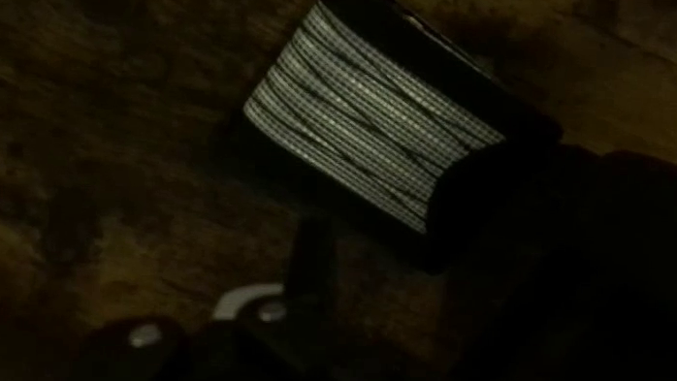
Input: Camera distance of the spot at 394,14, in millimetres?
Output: 299
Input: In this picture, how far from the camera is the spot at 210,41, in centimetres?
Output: 32.2
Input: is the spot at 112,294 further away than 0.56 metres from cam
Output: no
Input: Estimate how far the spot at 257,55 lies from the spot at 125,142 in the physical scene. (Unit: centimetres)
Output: 7.4
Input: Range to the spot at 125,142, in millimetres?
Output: 339
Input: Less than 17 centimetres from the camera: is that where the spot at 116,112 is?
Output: no
